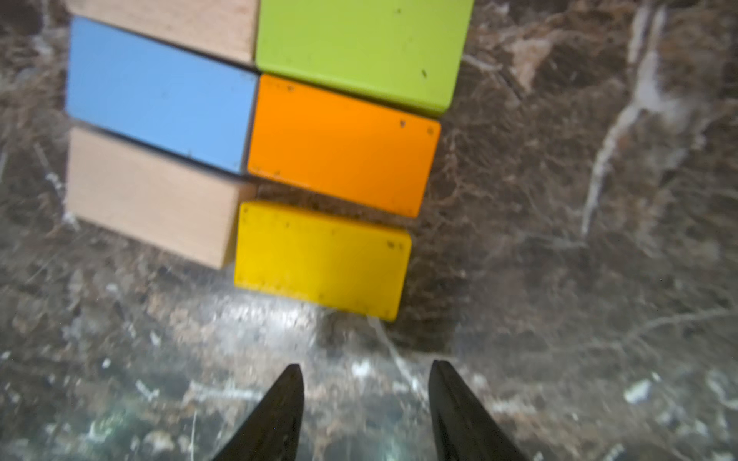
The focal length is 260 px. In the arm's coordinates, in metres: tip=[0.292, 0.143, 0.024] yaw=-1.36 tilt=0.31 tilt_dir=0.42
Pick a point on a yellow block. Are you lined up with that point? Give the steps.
Yellow block: pixel (331, 261)
Going straight down, the gripper lands at: (371, 350)
Gap right in the image ≈ -0.013 m
Gap up in the image ≈ 0.041 m
Image right, in the arm's axes = (cos(yaw), sin(yaw)) = (cos(-1.36), sin(-1.36)) = (0.209, -0.978)
Image up, in the arm's axes = (-sin(yaw), cos(yaw)) = (0.978, 0.209)
Move = gap right · image right + gap up · image up = -0.013 · (0.209, -0.978) + 0.041 · (0.978, 0.209) = (0.037, 0.021) m
New position = tip + move = (0.292, 0.143) + (0.037, 0.021) = (0.329, 0.164) m
Length of the move = √(0.037² + 0.021²) = 0.043 m
Lined up (within 0.02 m)? 0.043 ≥ 0.02, so no
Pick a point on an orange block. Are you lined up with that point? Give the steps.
Orange block: pixel (334, 145)
Going straight down, the gripper lands at: (371, 350)
Gap right in the image ≈ -0.011 m
Gap up in the image ≈ 0.076 m
Image right, in the arm's axes = (cos(yaw), sin(yaw)) = (cos(-1.36), sin(-1.36)) = (0.209, -0.978)
Image up, in the arm's axes = (-sin(yaw), cos(yaw)) = (0.978, 0.209)
Move = gap right · image right + gap up · image up = -0.011 · (0.209, -0.978) + 0.076 · (0.978, 0.209) = (0.072, 0.027) m
New position = tip + move = (0.292, 0.143) + (0.072, 0.027) = (0.364, 0.170) m
Length of the move = √(0.072² + 0.027²) = 0.077 m
Lined up (within 0.02 m)? 0.077 ≥ 0.02, so no
